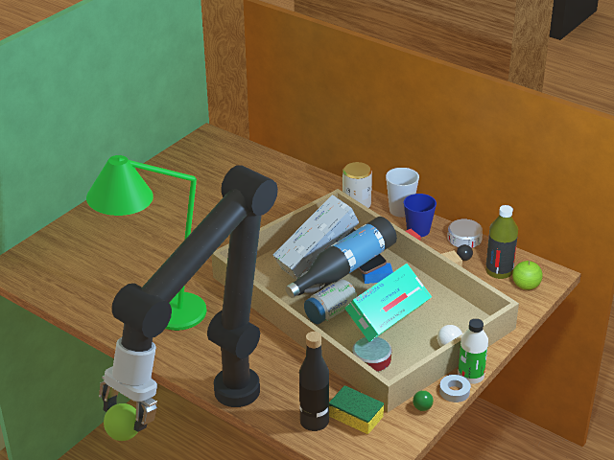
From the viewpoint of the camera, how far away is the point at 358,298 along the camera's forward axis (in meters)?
2.54

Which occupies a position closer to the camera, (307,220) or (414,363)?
(414,363)

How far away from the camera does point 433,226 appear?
2974 millimetres

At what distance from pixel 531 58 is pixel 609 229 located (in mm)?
1026

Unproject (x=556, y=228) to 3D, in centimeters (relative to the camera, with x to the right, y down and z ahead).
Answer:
(65.0, -0.4, 306.9)

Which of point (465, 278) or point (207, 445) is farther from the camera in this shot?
point (207, 445)

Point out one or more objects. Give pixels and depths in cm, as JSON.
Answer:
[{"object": "bottle", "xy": [314, 386], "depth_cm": 233.5}]

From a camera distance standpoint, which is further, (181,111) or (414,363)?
(181,111)

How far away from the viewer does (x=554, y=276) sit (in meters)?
2.81

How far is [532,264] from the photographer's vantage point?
2743mm

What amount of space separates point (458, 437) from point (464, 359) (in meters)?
1.01

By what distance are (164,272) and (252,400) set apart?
453mm

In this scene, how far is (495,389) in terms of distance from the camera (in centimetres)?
351.1

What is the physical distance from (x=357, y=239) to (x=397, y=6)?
1378 millimetres

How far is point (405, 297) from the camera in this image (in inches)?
101.18

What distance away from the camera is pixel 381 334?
103.99 inches

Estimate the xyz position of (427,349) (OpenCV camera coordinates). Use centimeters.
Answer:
(26.5, 26.3, 260.1)

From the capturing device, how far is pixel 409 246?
282.4cm
